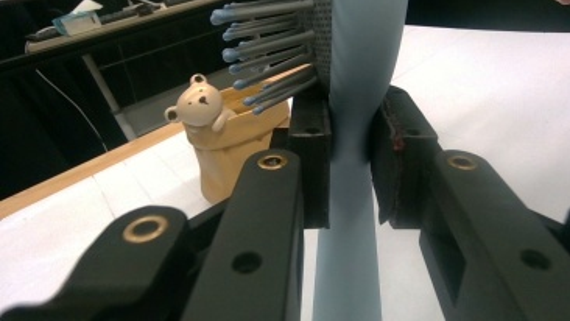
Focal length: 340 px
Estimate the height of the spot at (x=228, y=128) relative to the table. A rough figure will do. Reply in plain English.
Relative to the table, the height of the spot at (x=228, y=128) is 7cm.

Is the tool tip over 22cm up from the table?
no

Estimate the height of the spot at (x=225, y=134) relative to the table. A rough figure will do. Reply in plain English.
Relative to the table, the height of the spot at (x=225, y=134) is 7cm.

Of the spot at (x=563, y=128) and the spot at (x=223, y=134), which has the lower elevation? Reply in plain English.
The one that's lower is the spot at (x=563, y=128).

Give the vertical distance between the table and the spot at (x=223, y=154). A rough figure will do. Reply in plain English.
The spot at (x=223, y=154) is 6cm above the table.

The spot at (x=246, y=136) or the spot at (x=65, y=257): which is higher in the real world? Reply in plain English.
The one that's higher is the spot at (x=246, y=136).

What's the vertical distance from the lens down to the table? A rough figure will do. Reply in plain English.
The camera is 16cm above the table.

